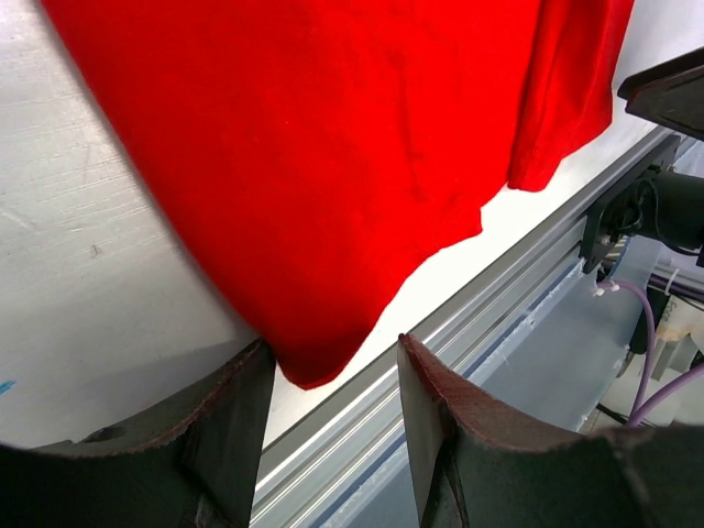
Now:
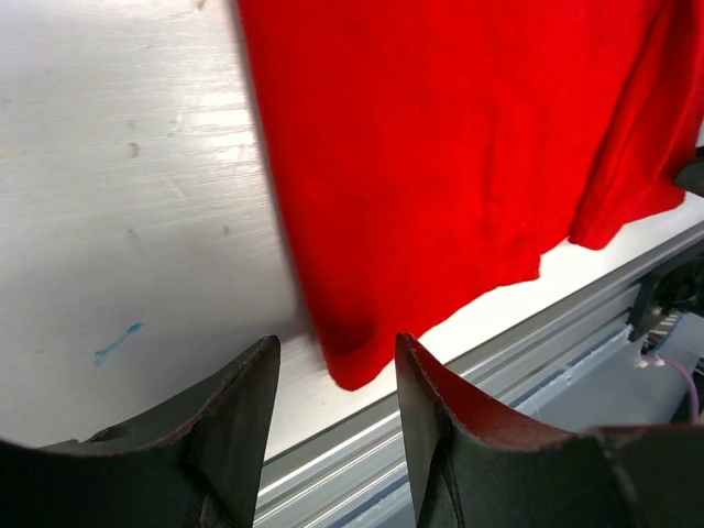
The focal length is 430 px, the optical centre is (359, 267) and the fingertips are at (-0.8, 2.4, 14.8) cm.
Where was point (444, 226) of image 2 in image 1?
[368, 197]
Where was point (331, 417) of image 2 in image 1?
[288, 419]
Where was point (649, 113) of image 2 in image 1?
[571, 34]
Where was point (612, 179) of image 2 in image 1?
[542, 114]
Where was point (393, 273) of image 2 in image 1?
[320, 258]
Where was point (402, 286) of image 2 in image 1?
[333, 270]
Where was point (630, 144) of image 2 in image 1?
[556, 72]
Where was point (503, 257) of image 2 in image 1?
[440, 219]
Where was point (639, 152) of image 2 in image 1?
[566, 79]
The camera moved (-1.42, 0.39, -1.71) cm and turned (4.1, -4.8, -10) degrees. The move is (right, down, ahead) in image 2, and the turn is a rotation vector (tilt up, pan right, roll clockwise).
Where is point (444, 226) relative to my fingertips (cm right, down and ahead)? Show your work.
In image 1: (368, 197)
Lens distortion: small
With the camera's turn undone = (368, 197) rotated by (-4.1, 4.8, 10) degrees = (413, 234)
Disparity in x = 413 - 444 = -31 px
Pixels from centre = 413 - 359 = 54 px
Depth = (focal length * move right - pixels from centre * move ahead) / disparity = (430 * (-1.42) - 54 * (-1.71)) / (-31) = (-610.6 - (-92.34)) / (-31) = -518.26 / (-31) = 16.7 cm
Right of the camera = (x - centre x) * depth / focal length = (444 - 359) * 16.7 / 430 = 3.3 cm
Down from the camera = (y - centre y) * depth / focal length = (226 - 267) * 16.7 / 430 = -1.6 cm
Offset = (right, down, depth) - fingertips = (3.3, -1.6, 16.7) - (-0.8, 2.4, 14.8) = (4.1, -4.0, 1.9) cm
If I closed now, would that point be between the fingertips? no
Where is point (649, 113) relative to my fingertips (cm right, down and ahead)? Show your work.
In image 1: (571, 34)
Lens distortion: small
With the camera's turn undone = (571, 34) rotated by (-4.1, 4.8, 10) degrees = (646, 105)
Disparity in y = 105 - 113 = -8 px, too small to triangulate
Estimated depth: about 21.0 cm
Right of the camera: about 14.4 cm
Down from the camera: about -7.6 cm
Offset = (right, down, depth) - fingertips = (14.4, -7.6, 21.0) - (-0.8, 2.4, 14.8) = (15.2, -10.0, 6.2) cm
If I closed now, would that point be between the fingertips? no
